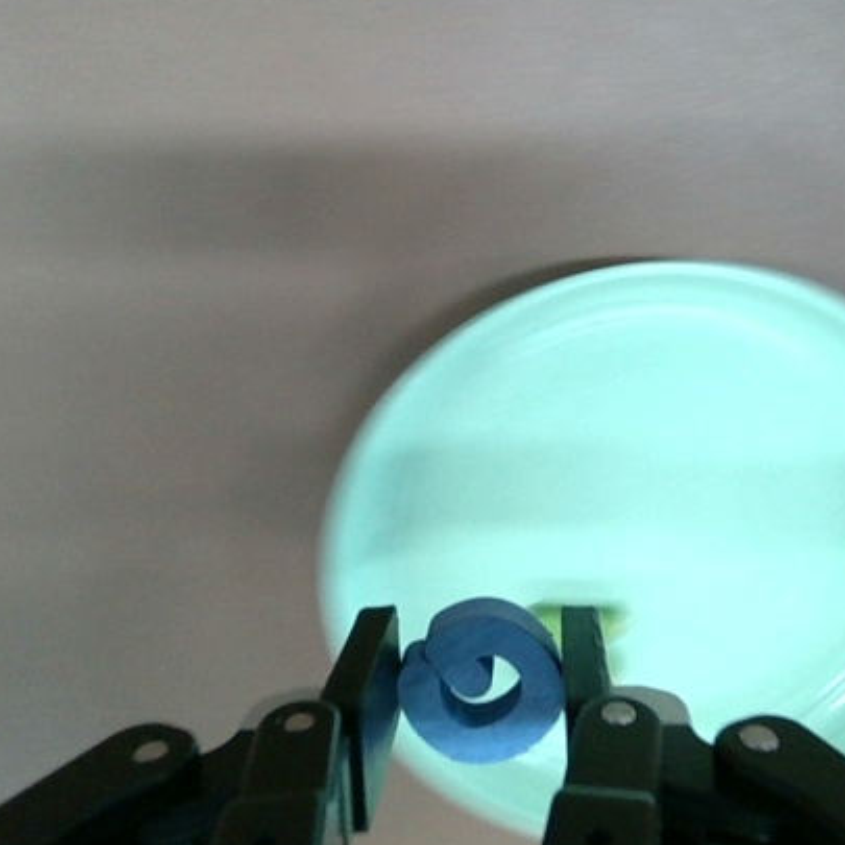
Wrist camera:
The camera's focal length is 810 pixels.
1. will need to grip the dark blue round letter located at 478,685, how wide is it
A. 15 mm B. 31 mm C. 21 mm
B
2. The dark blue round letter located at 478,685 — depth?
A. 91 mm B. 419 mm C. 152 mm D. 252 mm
C
